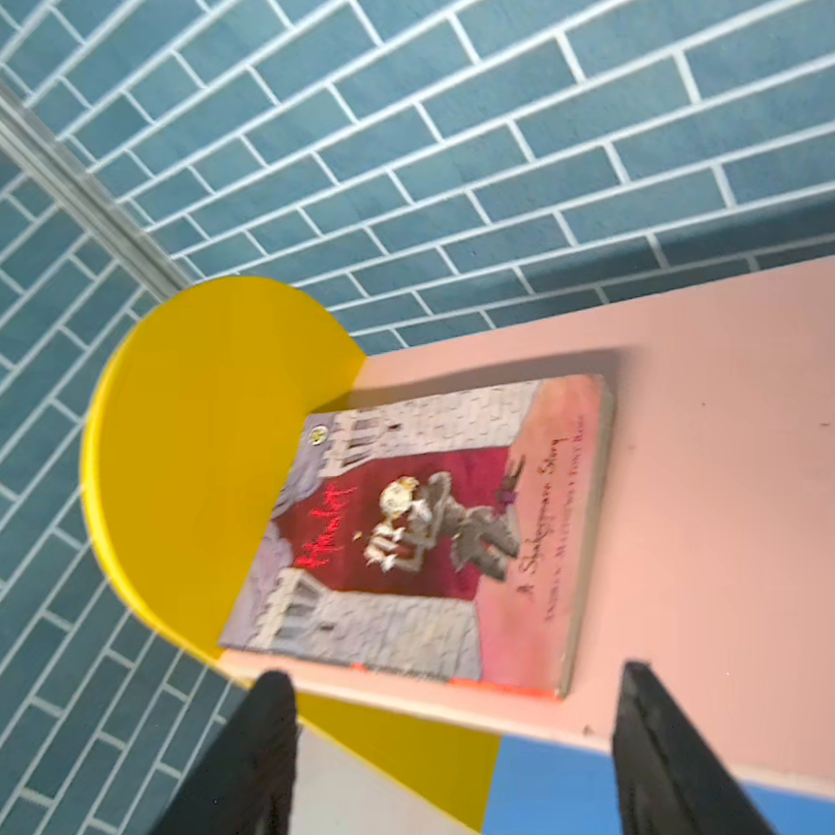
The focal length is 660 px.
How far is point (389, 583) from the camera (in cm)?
29.7
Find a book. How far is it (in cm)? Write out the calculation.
Location: (430, 533)
Opposite edges: (394, 673), (436, 395)
Apparent span = √((436 - 394)² + (673 - 395)²) = 281 px
Physical span ≈ 12.6 cm
Depth = focal length × physical span / apparent span = 660 × 12.6 / 281 = 29.6 cm
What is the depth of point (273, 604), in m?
0.33
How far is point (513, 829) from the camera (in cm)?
46.5
